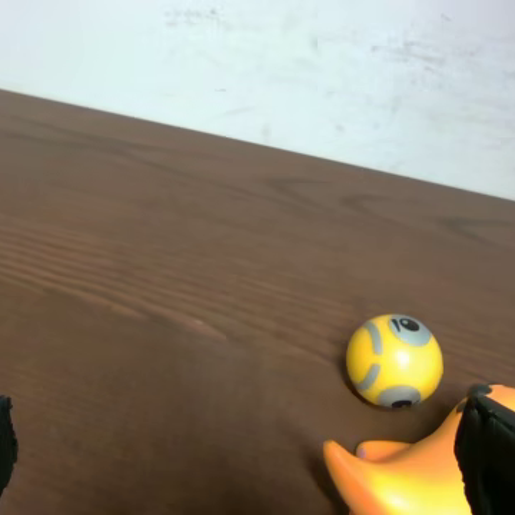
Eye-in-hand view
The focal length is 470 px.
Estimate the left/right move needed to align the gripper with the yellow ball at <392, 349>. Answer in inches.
Probably 3.8 in right.
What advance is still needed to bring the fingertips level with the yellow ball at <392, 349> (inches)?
6.0 in ahead.
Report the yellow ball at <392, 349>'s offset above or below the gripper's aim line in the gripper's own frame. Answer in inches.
Move 3.8 in down.
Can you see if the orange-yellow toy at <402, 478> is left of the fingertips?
Nope
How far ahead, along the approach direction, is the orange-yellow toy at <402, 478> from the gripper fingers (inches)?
I'd say 2.7 in.
